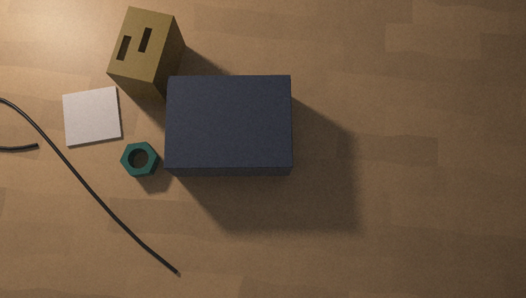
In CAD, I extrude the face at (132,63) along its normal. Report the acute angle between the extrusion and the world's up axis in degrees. around 0°
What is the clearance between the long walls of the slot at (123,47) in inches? around 0.4 inches
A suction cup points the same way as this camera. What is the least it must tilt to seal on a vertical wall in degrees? around 78°
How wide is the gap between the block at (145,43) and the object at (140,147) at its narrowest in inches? around 2.2 inches
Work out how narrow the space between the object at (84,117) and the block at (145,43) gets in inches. around 0.5 inches
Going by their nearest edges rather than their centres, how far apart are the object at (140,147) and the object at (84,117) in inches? around 0.8 inches
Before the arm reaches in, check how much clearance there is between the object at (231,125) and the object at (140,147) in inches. around 0.8 inches
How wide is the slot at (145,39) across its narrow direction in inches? around 0.3 inches
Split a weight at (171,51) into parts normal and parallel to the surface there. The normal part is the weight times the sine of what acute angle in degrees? around 0°
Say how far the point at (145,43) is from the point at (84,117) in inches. around 5.0 inches
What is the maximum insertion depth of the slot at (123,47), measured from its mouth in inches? around 0.2 inches
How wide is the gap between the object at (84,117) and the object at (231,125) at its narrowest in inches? around 2.7 inches
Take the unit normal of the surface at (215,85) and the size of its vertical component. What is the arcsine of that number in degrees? around 90°
